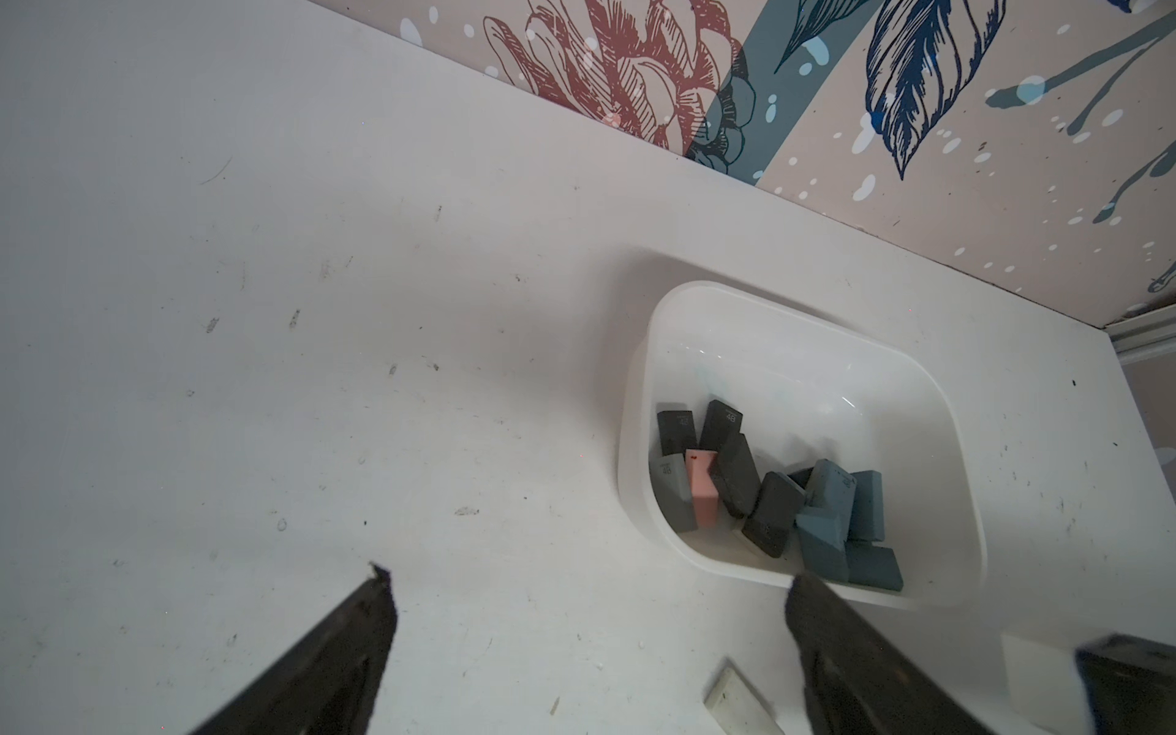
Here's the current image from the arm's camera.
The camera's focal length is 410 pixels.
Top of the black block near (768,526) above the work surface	3.3 centimeters
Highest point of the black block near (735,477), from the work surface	4.7 centimeters
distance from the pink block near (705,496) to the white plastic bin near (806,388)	14.4 centimeters
